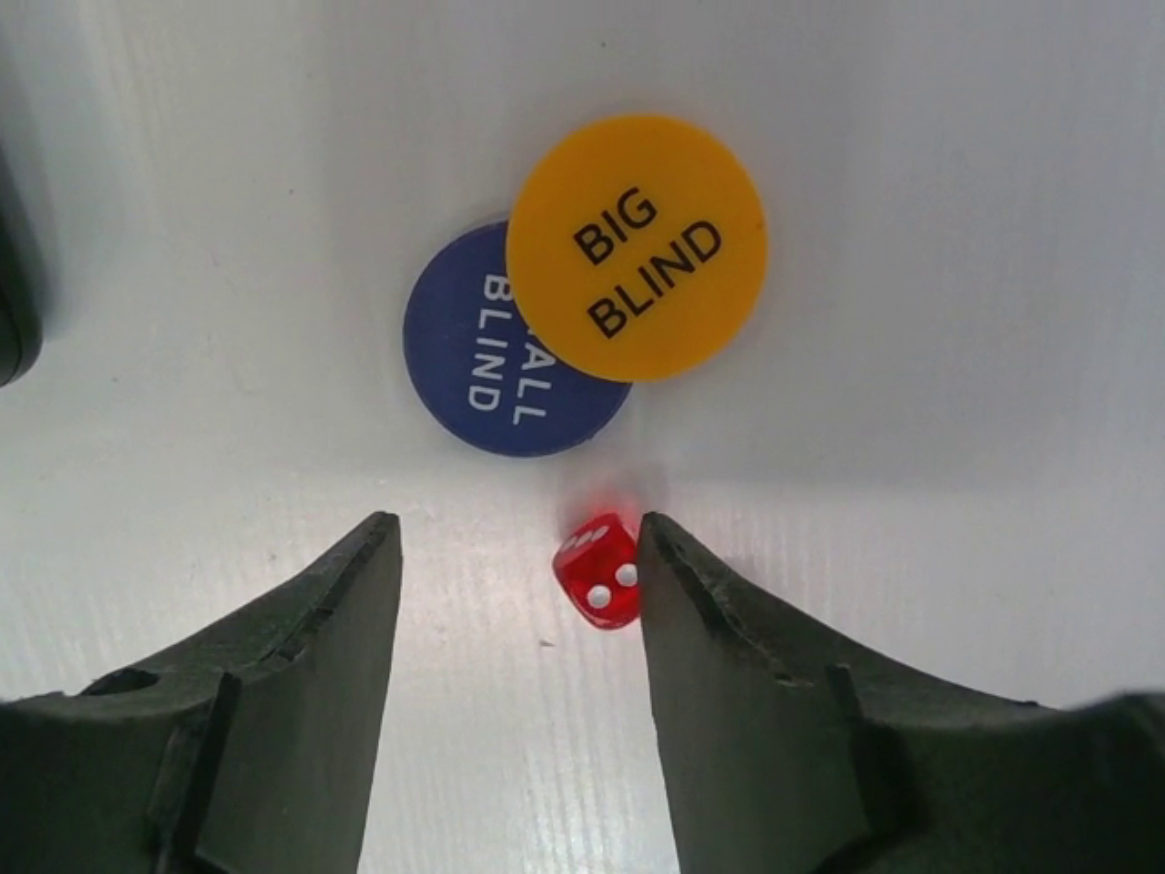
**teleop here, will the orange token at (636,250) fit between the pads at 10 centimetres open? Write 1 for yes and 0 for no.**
1

